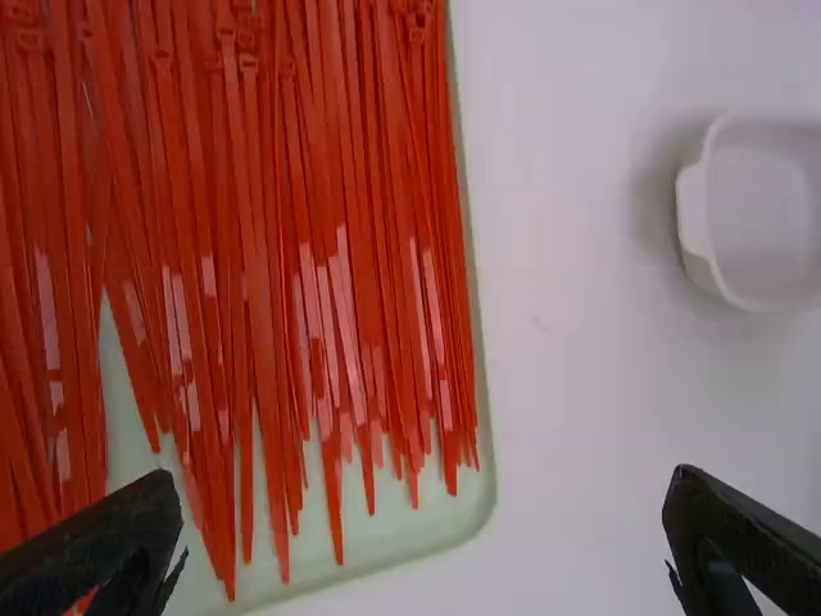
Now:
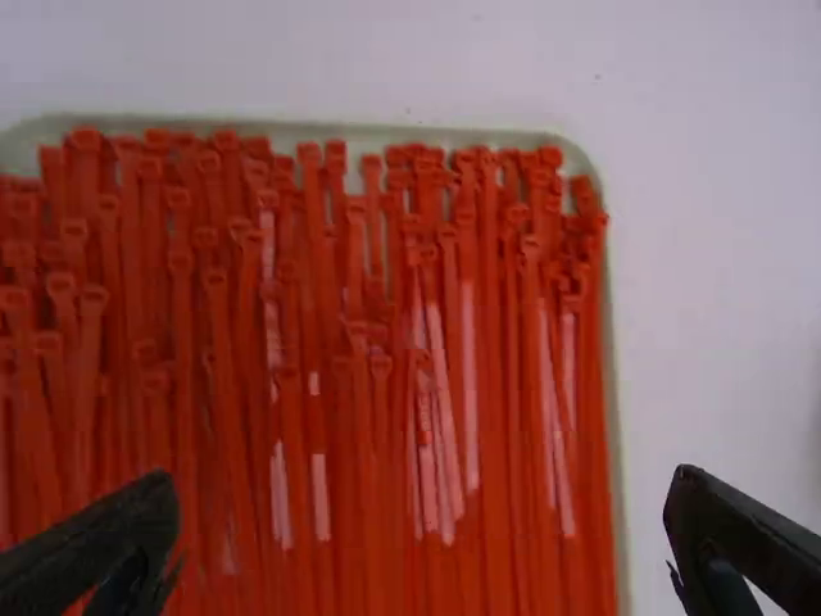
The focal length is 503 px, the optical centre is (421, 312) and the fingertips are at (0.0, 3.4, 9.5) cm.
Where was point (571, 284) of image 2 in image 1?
[417, 19]
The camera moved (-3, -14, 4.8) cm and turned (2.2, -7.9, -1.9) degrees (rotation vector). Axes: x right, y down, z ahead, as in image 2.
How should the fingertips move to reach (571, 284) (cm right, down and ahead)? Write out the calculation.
Same point in image 1: (417, 19)
Lens distortion: small
With the camera's turn undone = (417, 19) rotated by (-2.2, 7.9, 1.9) degrees = (495, 43)
Parallax in y = 43 - 284 = -241 px
Pixels from centre = 43 - 312 = -269 px
Depth = (focal length * move down - pixels from centre * move ahead) / parallax = (503 * (-14) - (-269) * 4.8) / (-241) = (-7042 - (-1291.2)) / (-241) = -5750.8 / (-241) = 23.9 cm
Right of the camera = (x - centre x) * depth / focal length = (571 - 421) * 23.9 / 503 = 7.1 cm
Down from the camera = (y - centre y) * depth / focal length = (284 - 312) * 23.9 / 503 = -1.3 cm
From the fingertips = (right, down, depth) - fingertips = (7.1, -1.3, 23.9) - (0.0, 3.4, 9.5) = (7.1, -4.7, 14.4) cm
Would the fingertips close on that exact spot? no
